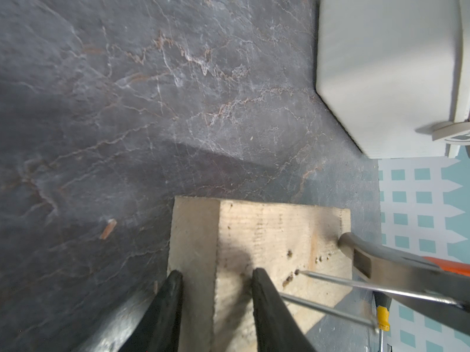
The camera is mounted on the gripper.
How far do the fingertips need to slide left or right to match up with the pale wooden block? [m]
0.006 m right

